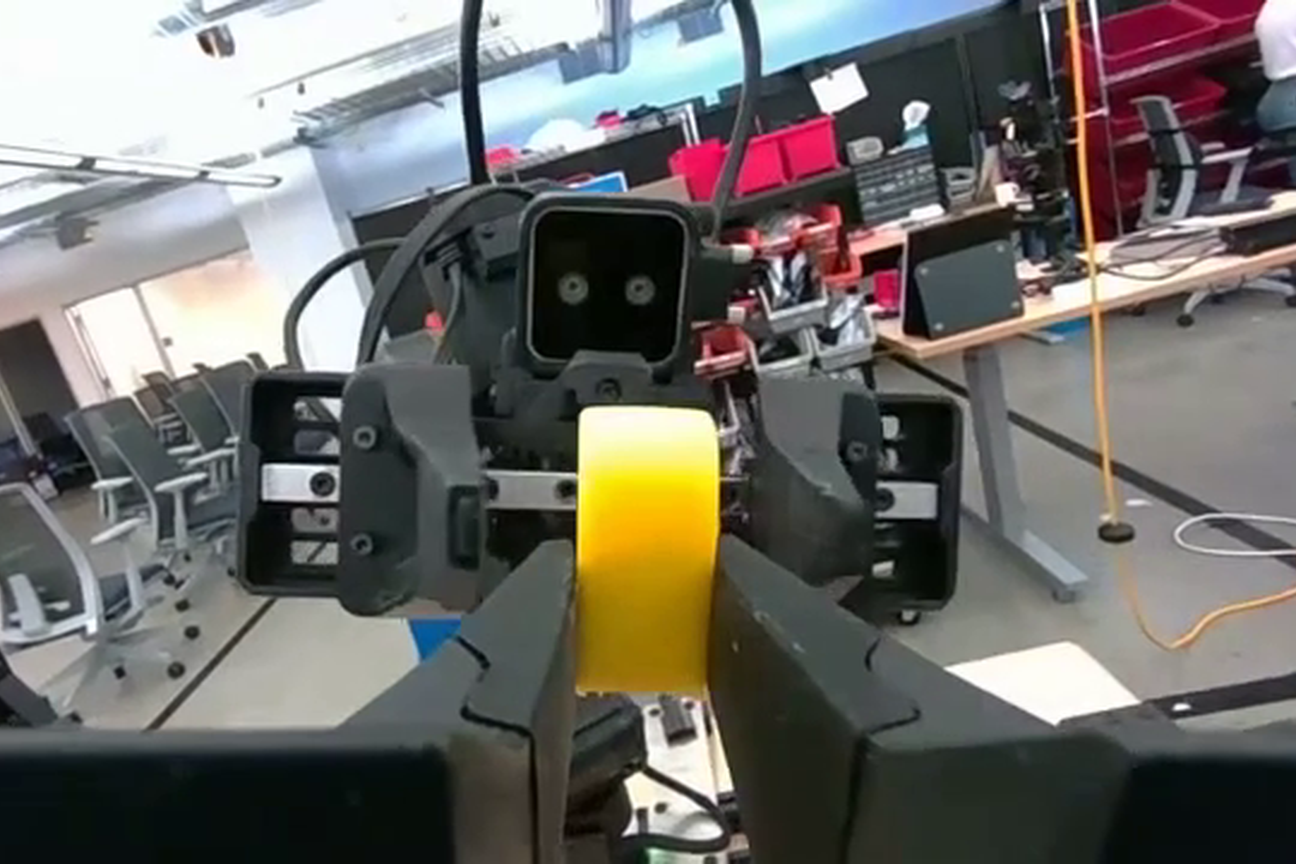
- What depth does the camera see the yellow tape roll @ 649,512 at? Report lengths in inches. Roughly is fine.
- about 4 inches
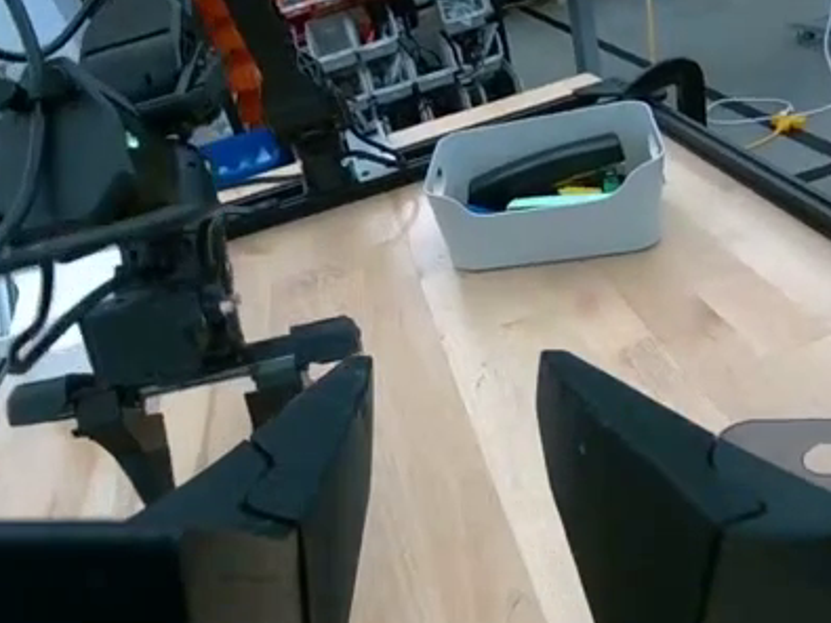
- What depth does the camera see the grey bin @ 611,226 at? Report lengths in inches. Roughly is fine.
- about 22 inches
